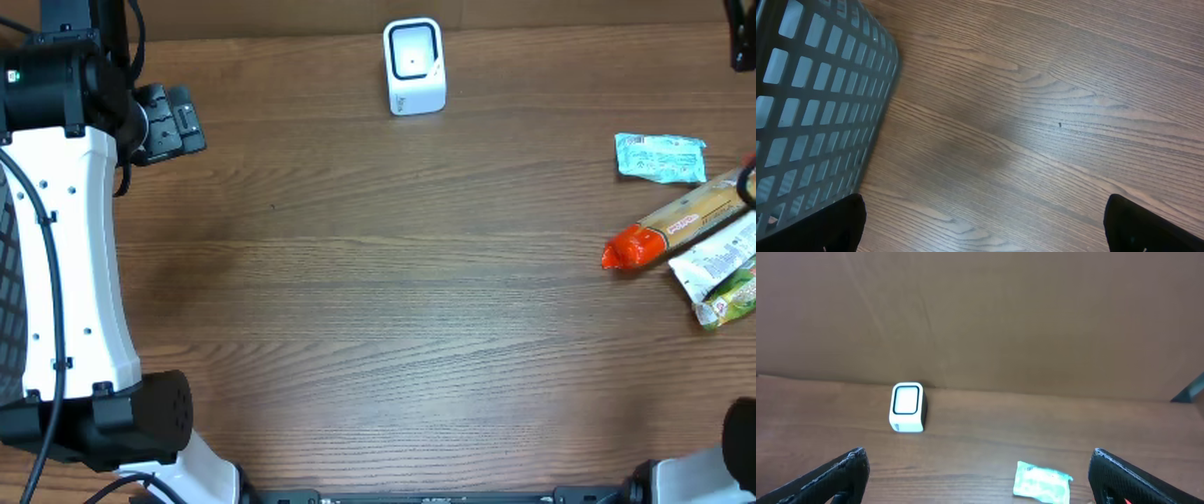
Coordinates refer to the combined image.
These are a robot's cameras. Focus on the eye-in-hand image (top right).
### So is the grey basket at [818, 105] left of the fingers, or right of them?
Left

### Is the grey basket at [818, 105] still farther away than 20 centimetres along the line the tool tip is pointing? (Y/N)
N

